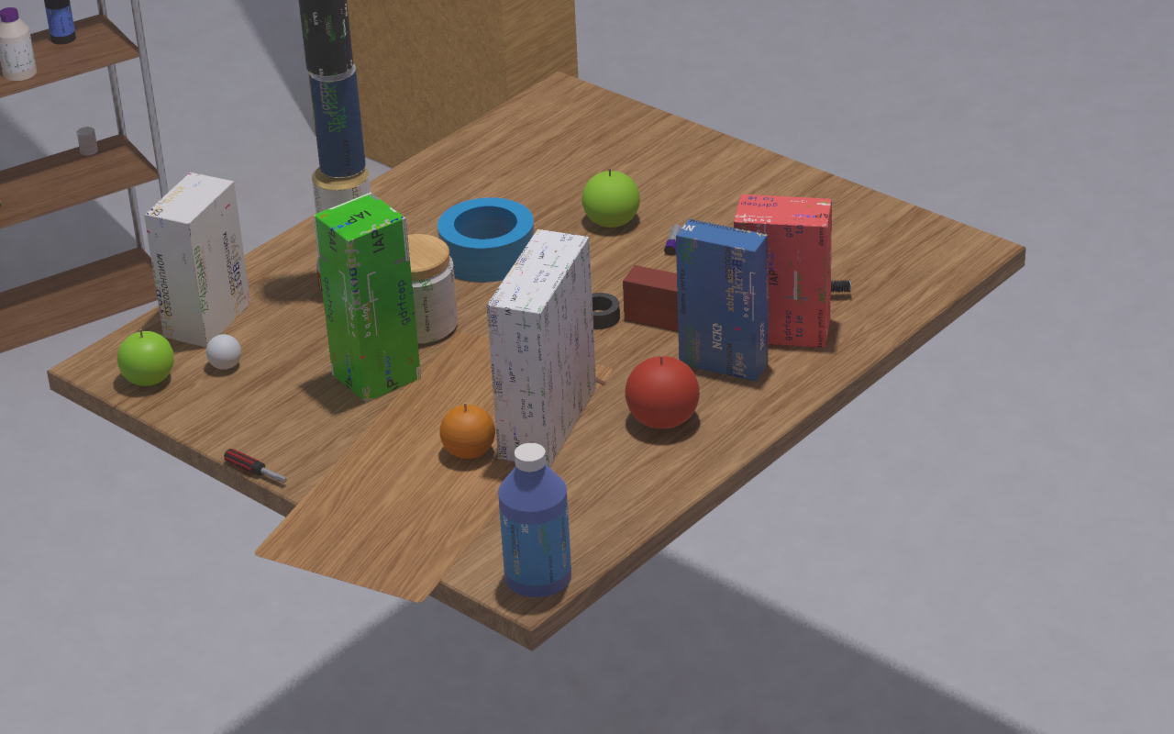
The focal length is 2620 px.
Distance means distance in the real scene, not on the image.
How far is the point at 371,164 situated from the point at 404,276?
221.3 centimetres

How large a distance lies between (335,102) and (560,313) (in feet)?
1.320

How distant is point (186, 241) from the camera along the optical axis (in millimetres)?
2937

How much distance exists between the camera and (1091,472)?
415.4 cm

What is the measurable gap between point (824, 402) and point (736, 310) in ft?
0.460

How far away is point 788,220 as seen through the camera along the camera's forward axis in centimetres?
288.6

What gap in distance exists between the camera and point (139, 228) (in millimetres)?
4794

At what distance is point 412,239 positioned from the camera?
2.998m

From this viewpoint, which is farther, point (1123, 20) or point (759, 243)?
point (1123, 20)

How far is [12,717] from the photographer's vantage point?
3.781 m

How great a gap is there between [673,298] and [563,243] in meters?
0.229

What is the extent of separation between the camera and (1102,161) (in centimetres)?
494.4

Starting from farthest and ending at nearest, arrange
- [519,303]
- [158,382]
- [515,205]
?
[515,205] → [158,382] → [519,303]

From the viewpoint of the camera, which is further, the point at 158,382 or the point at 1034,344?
the point at 1034,344

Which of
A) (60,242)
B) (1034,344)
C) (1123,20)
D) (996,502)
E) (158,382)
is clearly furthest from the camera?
(1123,20)

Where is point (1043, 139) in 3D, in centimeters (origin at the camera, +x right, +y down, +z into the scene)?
(87.4, -43.5, 501.8)

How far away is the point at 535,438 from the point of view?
9.130 ft

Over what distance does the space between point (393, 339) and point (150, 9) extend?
2.925 meters

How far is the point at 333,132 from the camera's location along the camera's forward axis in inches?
116.92

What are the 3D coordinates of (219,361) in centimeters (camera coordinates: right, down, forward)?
(-41.5, -0.7, 295.6)

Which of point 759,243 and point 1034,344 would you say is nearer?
point 759,243

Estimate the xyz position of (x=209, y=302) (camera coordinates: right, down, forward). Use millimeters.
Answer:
(-432, -74, 3000)

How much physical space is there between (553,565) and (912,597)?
1.419 metres
